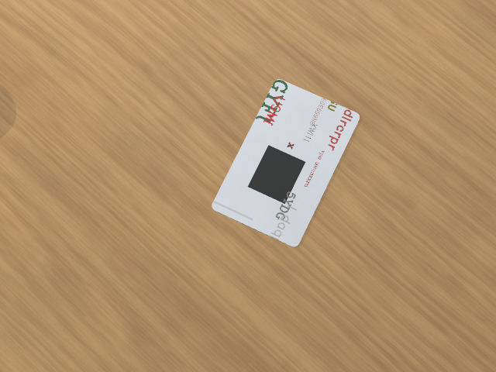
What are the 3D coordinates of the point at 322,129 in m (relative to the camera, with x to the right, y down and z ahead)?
(0.042, -0.032, 0.588)

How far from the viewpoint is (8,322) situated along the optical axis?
0.573 m

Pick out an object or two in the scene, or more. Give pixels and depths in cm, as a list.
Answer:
- card (286, 163): 58.5 cm

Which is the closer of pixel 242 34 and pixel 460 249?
pixel 460 249

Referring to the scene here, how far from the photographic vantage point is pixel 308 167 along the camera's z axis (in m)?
0.583

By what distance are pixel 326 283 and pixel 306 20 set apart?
0.511ft

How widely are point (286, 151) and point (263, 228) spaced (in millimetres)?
46

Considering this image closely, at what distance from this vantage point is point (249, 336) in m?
0.562

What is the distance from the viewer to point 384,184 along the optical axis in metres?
0.579

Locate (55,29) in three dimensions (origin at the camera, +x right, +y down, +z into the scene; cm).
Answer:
(-11.5, -9.3, 61.5)

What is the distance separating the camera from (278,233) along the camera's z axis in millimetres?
575

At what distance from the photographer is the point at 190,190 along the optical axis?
23.04 inches

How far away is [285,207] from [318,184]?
0.022 m

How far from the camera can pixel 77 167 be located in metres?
0.593

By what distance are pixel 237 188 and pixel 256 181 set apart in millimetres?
12

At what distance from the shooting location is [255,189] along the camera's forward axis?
58.2 cm
